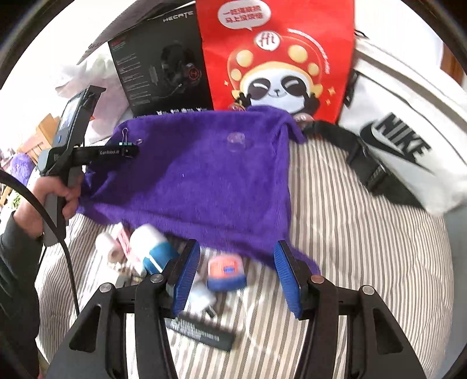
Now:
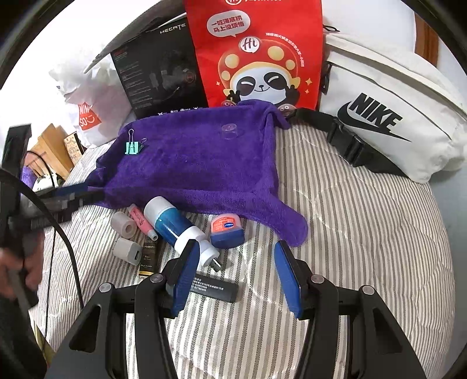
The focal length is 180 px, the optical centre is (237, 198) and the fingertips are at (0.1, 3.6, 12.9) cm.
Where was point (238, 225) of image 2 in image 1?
[240, 269]
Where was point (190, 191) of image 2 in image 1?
[186, 224]
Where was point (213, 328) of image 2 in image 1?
[206, 372]
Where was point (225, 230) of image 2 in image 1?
[224, 275]
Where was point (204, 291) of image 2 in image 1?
[197, 339]
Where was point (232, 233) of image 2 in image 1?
[232, 280]
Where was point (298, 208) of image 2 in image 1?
[311, 248]
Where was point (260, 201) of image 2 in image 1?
[267, 239]
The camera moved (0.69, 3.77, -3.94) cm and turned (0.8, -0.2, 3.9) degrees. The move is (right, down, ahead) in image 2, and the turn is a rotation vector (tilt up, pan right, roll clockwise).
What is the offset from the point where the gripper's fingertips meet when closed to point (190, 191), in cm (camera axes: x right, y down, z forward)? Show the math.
Same point in image 1: (186, 224)
Lens distortion: small
Corrected for the turn = (186, 224) rotated by (-0.8, 0.2, -3.9) degrees = (189, 230)
Disparity in y = 230 - 191 = 39 px
Pixels from centre = 230 - 198 = 32 px
Depth = (focal length * move down - pixels from centre * move ahead) / disparity = (180 * 3.77 - 32 * (-3.94)) / 39 = (678.6 - (-126.08)) / 39 = 804.68 / 39 = 20.6 cm
Right of the camera = (x - centre x) * depth / focal length = (190 - 237) * 20.6 / 180 = -5.4 cm
Down from the camera = (y - centre y) * depth / focal length = (191 - 198) * 20.6 / 180 = -0.8 cm
From the fingertips = (right, down, depth) - fingertips = (-5.4, -0.8, 20.6) - (0.1, 3.6, 12.9) = (-5.5, -4.4, 7.7) cm
Between the fingers? no
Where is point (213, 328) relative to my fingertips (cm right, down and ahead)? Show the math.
Same point in image 1: (206, 372)
Lens distortion: too large to triangulate
Depth by eye ~ 14.4 cm
Right of the camera ~ -2.4 cm
Down from the camera ~ 13.0 cm
From the fingertips = (right, down, depth) - fingertips = (-2.4, 13.0, 14.4) - (0.1, 3.6, 12.9) = (-2.5, 9.4, 1.5) cm
Between the fingers? no
